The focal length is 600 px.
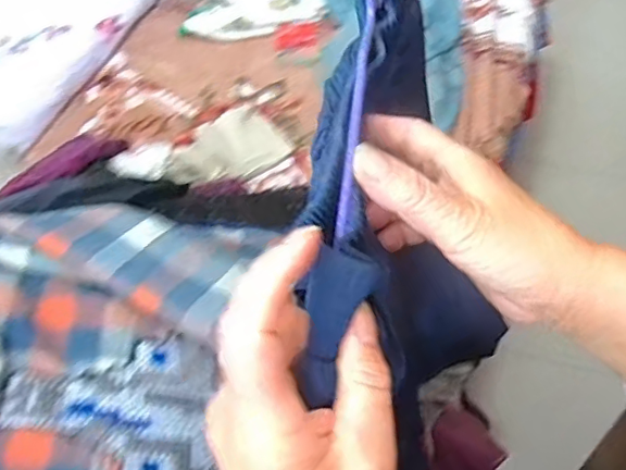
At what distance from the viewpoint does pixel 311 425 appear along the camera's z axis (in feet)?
0.697

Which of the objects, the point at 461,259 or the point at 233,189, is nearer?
the point at 461,259

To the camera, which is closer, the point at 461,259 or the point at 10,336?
the point at 461,259

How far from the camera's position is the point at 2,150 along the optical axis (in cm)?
114.7

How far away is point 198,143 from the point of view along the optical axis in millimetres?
1142

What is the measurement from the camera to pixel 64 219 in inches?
24.88

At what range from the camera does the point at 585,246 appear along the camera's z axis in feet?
0.868

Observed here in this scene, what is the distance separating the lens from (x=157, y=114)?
4.012ft

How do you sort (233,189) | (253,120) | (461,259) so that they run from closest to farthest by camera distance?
(461,259)
(233,189)
(253,120)

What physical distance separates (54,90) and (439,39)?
76.9 centimetres

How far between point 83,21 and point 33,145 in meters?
0.303

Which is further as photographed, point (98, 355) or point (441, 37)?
point (441, 37)

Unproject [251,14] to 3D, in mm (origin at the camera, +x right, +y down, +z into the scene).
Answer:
(-132, -491, 1337)

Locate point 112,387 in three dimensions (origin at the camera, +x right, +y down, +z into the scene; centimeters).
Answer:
(-16.4, 12.5, 53.5)

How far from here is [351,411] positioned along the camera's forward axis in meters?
0.224

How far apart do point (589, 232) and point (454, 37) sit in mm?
826

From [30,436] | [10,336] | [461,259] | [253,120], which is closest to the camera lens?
[461,259]

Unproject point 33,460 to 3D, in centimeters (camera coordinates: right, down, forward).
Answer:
(-20.0, 16.2, 47.6)

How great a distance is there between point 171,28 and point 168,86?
16.3cm

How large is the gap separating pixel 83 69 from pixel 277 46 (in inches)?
15.52

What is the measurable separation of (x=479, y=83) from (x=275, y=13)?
488mm

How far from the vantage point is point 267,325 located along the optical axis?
0.662 feet

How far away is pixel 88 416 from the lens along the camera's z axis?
513 mm
